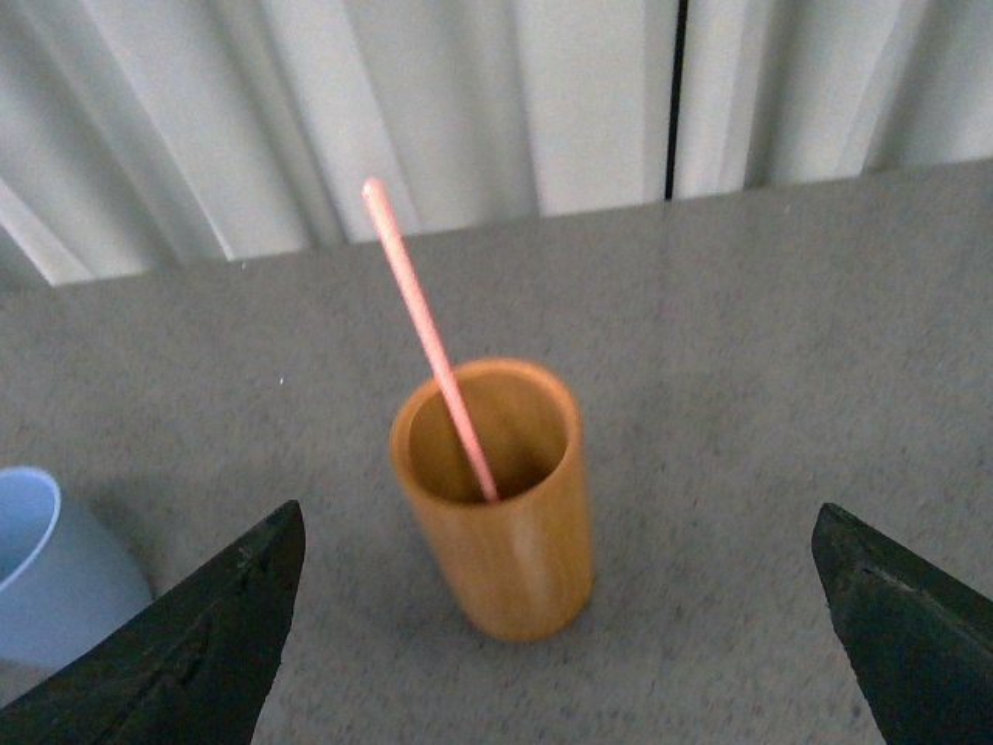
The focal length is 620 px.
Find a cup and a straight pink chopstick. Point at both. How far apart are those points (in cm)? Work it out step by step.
Cup: at (515, 554), depth ≈ 25.7 cm
Straight pink chopstick: at (377, 202), depth ≈ 25.3 cm
Difference across the image ≈ 15.6 cm
Depth difference = 25.7 − 25.3 = 0.4 cm
Straight-line distance = √(difference across the image² + depth difference²) = √(15.6² + 0.4²) = 15.6 cm
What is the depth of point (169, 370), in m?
0.519
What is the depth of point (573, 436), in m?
0.246
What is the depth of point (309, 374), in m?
0.492
